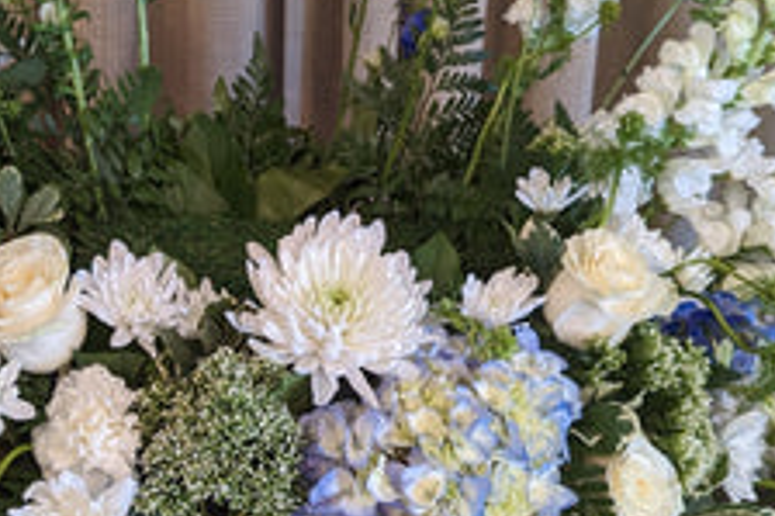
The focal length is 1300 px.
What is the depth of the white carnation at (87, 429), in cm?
64.9
